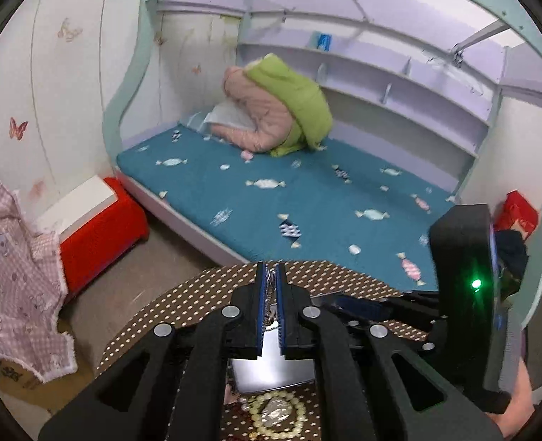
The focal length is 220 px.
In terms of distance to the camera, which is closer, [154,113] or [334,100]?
[154,113]

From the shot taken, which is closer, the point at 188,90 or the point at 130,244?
the point at 130,244

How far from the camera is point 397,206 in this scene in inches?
38.29

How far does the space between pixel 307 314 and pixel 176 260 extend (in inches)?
46.42

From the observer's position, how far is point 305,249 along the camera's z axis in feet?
2.401

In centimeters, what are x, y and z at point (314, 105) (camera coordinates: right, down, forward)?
(24.4, -63.3, 107.1)

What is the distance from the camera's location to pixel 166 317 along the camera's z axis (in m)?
0.253

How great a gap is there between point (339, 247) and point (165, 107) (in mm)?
1318

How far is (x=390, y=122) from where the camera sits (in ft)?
3.882

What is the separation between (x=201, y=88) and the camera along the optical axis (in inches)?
51.89

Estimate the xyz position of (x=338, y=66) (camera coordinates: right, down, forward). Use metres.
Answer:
(0.448, -1.005, 1.111)

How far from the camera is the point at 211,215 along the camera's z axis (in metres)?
0.792

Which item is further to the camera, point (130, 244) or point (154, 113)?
point (154, 113)

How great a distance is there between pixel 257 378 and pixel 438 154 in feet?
5.197

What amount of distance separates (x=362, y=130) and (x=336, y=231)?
937 mm

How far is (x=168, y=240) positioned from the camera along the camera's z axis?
118.3cm

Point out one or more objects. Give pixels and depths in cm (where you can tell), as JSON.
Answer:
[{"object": "dotted brown table", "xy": [184, 305], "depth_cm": 27.1}, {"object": "silver chain necklace", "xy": [270, 287]}, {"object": "cream bead bracelet", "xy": [276, 415]}, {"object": "tin", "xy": [270, 372], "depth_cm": 17.0}]

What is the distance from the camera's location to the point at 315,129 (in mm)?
1121
